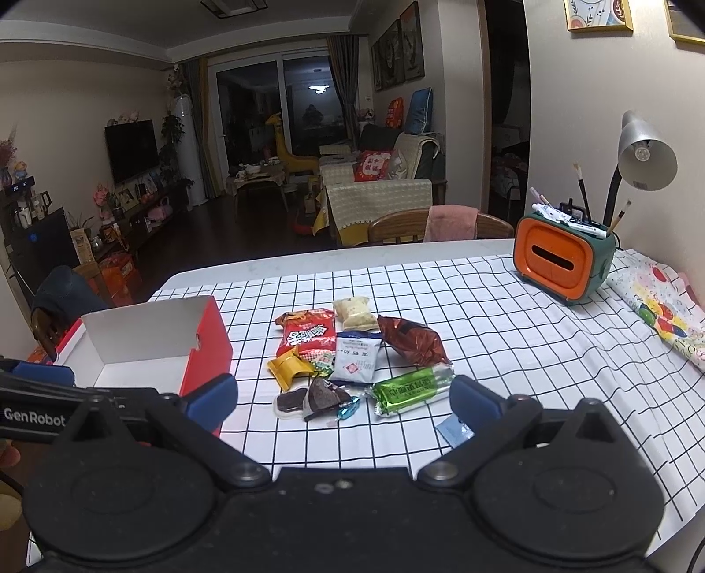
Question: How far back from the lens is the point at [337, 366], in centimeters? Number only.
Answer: 43.9

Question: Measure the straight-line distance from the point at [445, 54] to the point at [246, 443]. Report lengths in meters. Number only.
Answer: 2.390

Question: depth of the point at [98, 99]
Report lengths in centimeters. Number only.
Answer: 223.6

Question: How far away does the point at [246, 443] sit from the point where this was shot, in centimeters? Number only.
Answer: 36.7

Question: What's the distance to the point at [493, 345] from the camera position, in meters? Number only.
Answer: 0.480

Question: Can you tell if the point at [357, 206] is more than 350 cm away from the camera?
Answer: no

